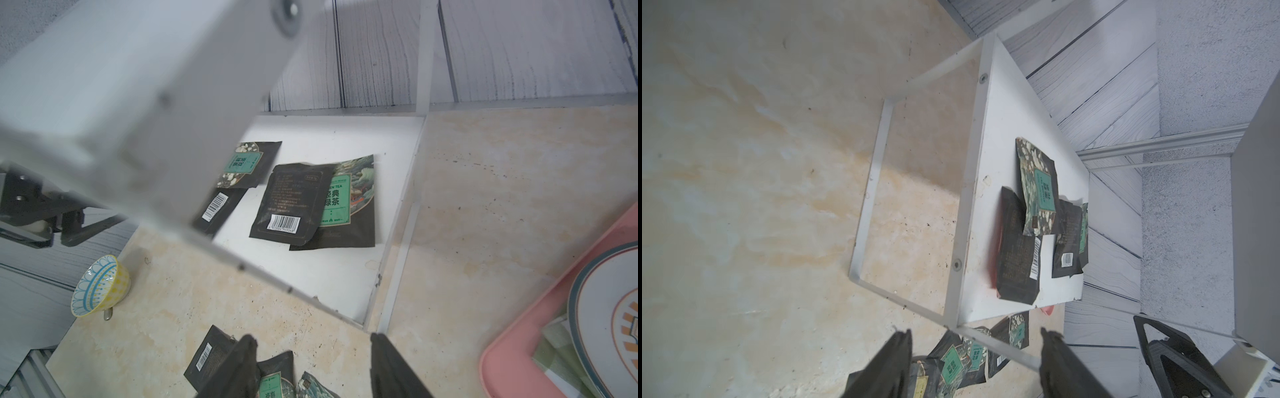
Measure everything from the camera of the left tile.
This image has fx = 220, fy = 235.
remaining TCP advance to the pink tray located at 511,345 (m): 0.10
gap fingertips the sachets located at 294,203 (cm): 15
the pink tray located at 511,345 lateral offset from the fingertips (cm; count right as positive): 21
